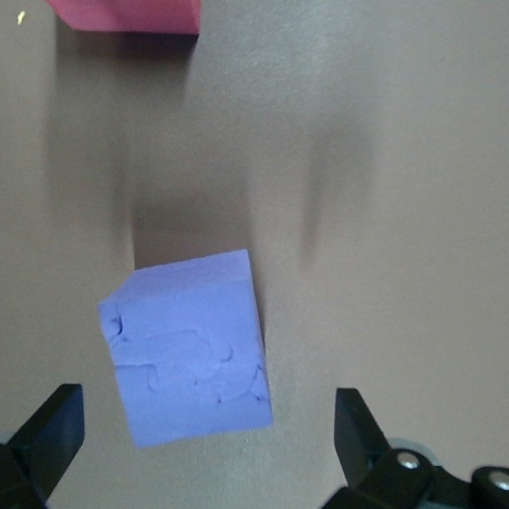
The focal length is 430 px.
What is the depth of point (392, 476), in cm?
9.8
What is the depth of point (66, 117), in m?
0.207
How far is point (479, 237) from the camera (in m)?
0.217
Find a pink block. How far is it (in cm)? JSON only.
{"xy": [92, 4], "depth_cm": 16.7}
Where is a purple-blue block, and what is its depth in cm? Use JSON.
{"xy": [180, 325], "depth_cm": 16.5}
